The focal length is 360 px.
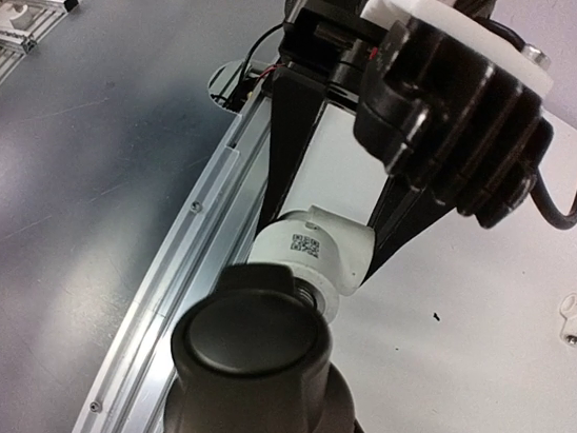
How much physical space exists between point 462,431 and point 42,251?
0.529 meters

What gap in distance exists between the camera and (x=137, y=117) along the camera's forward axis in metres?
0.435

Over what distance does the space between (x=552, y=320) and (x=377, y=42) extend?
1.551 ft

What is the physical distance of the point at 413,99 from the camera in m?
0.051

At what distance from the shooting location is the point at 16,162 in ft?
1.301

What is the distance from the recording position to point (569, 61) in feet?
1.485

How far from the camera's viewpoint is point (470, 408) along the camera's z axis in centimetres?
34.2

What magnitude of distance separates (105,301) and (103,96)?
0.287 meters

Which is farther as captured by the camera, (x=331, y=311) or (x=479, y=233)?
(x=479, y=233)

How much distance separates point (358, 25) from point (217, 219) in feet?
1.002

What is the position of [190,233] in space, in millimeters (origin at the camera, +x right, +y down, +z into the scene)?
(-106, 18, 382)

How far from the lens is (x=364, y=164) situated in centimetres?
45.0

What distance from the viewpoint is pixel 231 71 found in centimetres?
47.7

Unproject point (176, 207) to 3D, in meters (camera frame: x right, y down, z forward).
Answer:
(-0.125, -0.011, 0.393)

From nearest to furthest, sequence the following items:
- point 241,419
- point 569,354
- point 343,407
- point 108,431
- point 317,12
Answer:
1. point 241,419
2. point 343,407
3. point 317,12
4. point 108,431
5. point 569,354

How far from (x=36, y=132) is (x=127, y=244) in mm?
237

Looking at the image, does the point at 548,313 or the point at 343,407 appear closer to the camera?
the point at 343,407

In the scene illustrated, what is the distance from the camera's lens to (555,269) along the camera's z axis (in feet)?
1.371

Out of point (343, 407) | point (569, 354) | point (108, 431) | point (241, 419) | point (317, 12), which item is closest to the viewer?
point (241, 419)

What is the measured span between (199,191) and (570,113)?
0.671m

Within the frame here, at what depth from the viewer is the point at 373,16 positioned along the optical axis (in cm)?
11.0

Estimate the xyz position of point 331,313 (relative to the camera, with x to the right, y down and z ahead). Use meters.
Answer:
(0.016, 0.035, 0.129)
